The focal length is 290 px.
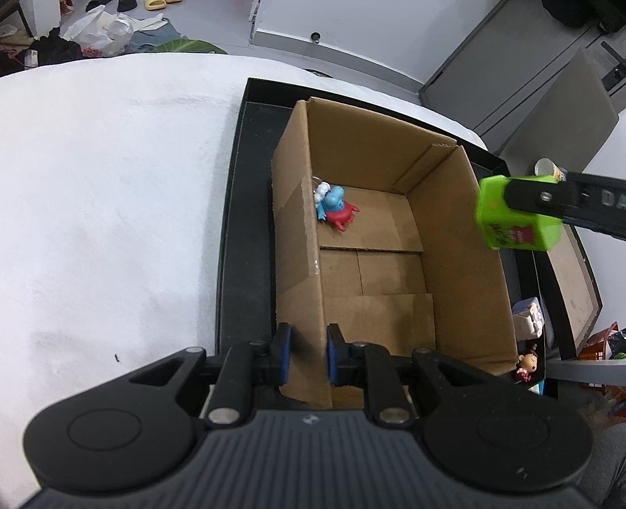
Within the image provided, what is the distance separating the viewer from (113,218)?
0.205 m

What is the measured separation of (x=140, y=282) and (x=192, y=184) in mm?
98

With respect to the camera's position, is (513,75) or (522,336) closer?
(522,336)

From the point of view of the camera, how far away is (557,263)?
0.489 m

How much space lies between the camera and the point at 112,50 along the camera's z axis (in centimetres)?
66.2

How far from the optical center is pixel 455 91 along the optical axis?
43.48 inches

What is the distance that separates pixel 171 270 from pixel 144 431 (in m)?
0.181

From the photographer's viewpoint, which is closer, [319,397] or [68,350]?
[319,397]

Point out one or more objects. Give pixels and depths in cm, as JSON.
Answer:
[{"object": "black tray", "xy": [242, 234], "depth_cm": 23.9}, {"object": "cardboard box", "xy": [462, 251], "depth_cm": 23.1}, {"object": "small blue-and-red figurine", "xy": [333, 205], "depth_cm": 24.7}, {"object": "white toy", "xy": [528, 317], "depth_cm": 29.4}]

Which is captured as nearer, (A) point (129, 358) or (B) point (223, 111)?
(A) point (129, 358)

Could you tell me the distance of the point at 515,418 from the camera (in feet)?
0.158

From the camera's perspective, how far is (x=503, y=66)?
0.806m

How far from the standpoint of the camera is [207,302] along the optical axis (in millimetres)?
214

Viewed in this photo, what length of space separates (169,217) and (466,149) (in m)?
0.411

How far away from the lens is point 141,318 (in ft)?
0.627

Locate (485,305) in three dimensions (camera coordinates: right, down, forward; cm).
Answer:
(14.4, 3.5, 20.7)

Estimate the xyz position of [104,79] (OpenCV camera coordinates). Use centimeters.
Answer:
(-25.3, -22.4, 23.5)

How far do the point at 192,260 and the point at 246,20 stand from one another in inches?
60.52
